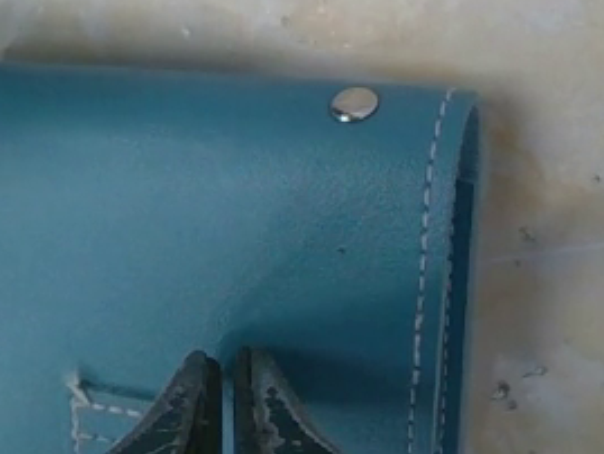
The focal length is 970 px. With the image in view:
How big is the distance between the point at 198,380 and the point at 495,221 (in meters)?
0.052

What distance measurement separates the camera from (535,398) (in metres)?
0.155

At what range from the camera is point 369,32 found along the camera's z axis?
0.146 metres

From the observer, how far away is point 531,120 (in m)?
0.140

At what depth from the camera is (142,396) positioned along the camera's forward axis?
0.156 meters

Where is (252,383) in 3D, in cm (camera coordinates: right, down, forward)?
(-0.7, 2.0, 12.7)

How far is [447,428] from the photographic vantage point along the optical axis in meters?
0.149

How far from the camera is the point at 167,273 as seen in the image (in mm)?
147

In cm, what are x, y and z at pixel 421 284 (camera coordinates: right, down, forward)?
(1.6, 0.8, 13.3)

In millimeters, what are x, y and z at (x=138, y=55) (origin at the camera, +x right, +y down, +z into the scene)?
(-28, -29, 165)

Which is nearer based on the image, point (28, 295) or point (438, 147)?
point (438, 147)

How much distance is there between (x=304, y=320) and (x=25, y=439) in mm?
60

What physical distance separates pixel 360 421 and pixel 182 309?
0.032m

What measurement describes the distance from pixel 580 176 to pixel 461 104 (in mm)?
22

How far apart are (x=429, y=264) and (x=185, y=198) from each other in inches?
1.45

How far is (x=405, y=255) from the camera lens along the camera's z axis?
0.132m

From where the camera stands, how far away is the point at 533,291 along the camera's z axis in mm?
149

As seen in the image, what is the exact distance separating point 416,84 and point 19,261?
69 millimetres

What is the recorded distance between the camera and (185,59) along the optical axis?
16.2cm
